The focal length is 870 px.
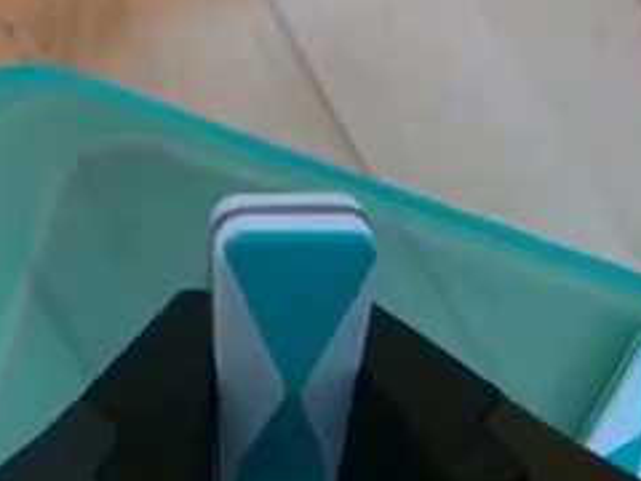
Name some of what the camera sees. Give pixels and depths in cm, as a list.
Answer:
- blue-and-white patterned utensil (295, 297): 7.9 cm

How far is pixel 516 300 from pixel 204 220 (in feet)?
0.213

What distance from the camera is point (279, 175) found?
0.178 meters

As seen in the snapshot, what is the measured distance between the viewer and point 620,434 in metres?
0.187

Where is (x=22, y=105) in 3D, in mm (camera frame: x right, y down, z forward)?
(-62, -28, 172)

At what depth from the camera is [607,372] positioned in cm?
18.8

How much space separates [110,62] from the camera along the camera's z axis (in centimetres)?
17.3

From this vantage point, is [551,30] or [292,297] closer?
[292,297]

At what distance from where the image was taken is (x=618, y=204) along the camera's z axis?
185mm

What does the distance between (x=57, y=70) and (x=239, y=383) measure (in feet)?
0.367

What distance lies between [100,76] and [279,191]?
0.044 metres

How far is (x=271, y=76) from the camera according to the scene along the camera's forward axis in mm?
176

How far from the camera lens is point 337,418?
85 millimetres

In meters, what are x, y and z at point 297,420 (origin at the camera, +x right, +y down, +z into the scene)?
(-0.003, 0.017, 0.085)

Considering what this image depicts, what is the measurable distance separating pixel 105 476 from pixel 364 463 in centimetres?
2.8

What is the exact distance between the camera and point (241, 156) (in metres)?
0.177

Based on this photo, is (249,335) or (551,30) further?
(551,30)
